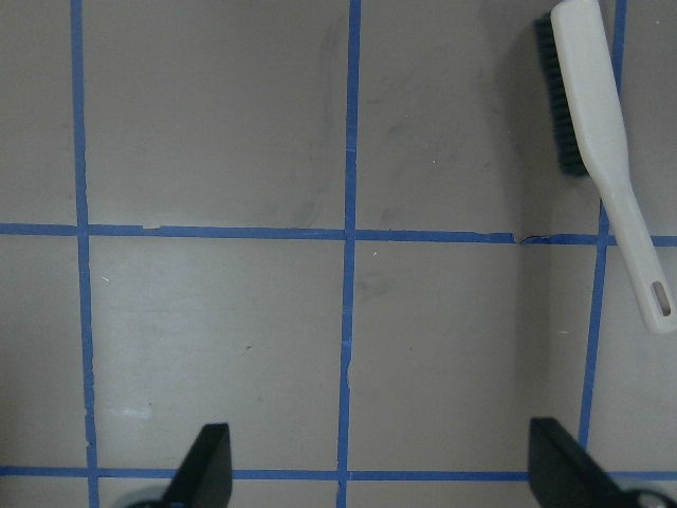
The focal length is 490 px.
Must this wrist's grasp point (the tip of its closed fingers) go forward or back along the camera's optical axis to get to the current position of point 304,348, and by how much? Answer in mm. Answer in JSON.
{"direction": "forward", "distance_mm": 306}

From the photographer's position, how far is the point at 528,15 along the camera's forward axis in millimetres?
431

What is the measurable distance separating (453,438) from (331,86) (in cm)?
35.5

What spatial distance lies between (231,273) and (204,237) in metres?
0.041

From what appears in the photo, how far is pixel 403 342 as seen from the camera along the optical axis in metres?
0.467

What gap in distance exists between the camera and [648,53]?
43.8cm

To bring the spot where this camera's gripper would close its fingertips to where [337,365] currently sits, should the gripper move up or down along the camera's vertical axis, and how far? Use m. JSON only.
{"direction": "down", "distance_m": 0.050}

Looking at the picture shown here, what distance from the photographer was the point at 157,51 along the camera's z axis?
0.426 metres

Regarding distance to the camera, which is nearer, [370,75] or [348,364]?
[370,75]

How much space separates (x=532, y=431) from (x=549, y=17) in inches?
16.06

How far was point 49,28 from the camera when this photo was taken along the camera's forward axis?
1.381 ft

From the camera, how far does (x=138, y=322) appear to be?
0.458 m

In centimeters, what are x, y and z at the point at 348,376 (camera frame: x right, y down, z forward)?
(0.4, 12.1, 47.0)

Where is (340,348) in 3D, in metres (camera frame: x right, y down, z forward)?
(-0.005, 0.093, 0.467)

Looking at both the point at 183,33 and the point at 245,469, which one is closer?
the point at 183,33

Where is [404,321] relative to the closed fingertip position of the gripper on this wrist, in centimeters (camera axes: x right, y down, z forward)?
(4.6, 0.7, 30.5)

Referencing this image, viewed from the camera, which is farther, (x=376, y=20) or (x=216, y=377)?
(x=216, y=377)

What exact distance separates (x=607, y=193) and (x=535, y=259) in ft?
0.296

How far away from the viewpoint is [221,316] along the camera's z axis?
460 mm

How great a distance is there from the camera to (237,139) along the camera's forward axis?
1.439 ft

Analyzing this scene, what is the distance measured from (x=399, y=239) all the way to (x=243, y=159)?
16.0 centimetres

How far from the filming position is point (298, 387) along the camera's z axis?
470 millimetres

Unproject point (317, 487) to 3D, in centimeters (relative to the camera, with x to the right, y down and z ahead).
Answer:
(-2.7, 23.4, 48.4)

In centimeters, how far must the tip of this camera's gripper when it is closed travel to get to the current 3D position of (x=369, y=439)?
34.3

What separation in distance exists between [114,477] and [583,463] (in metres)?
0.489
